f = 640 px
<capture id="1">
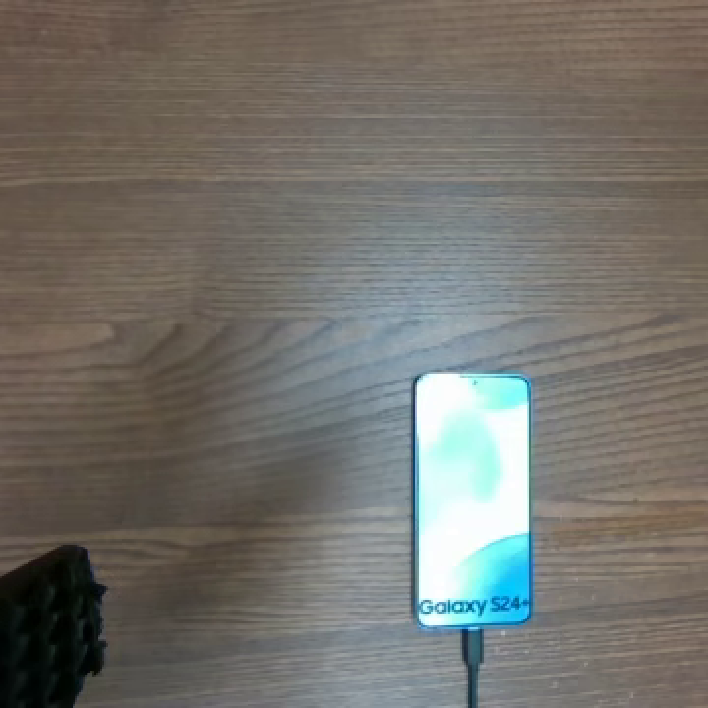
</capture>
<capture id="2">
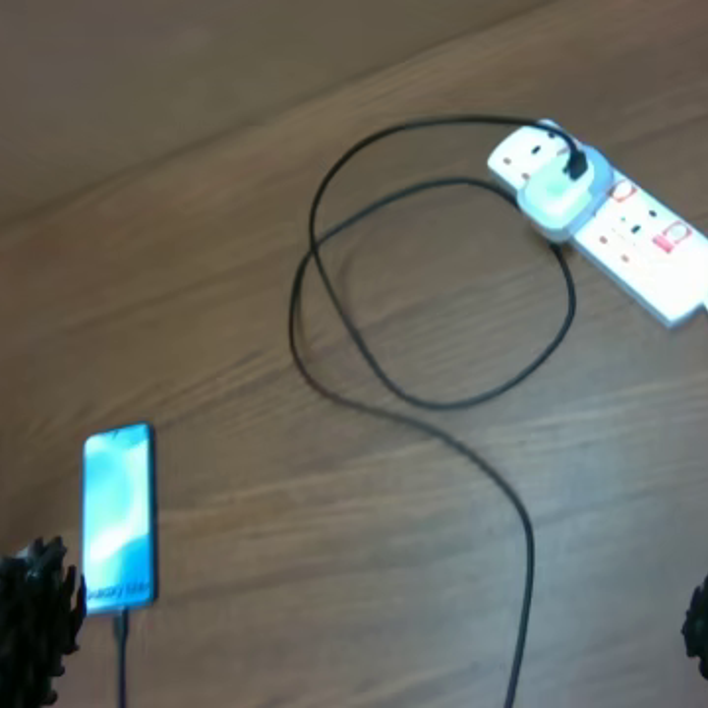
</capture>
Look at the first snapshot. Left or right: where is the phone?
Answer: right
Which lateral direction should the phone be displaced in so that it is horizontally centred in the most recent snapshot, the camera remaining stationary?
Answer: right
